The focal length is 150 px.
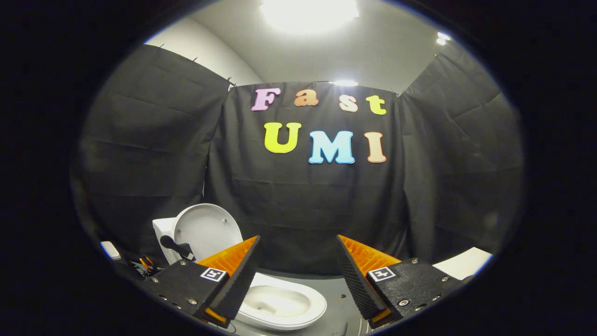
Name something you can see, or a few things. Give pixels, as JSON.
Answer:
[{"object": "grey floor", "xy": [338, 304]}, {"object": "toilet", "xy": [280, 304]}, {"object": "white tank", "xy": [163, 233]}]

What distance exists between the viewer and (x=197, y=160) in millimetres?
1079

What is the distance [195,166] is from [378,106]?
1.78 metres

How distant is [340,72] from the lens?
7.152ft

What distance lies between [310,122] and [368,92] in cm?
76.0

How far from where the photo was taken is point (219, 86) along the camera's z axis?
4.167ft

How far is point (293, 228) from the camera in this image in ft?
3.42

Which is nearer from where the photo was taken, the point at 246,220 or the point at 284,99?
the point at 246,220

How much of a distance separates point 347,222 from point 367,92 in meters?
1.44

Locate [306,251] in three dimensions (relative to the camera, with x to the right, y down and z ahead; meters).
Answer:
(0.023, 0.649, 0.995)

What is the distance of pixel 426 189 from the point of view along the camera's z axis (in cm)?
73.6

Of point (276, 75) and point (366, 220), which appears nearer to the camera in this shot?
point (366, 220)

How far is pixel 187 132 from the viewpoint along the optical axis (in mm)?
989

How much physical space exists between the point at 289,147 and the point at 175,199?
1.06 meters

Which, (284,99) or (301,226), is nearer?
(301,226)

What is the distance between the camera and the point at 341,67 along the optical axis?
204.1 centimetres

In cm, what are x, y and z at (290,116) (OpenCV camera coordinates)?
(-11.6, -59.9, 129.6)

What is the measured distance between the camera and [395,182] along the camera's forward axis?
100.7cm
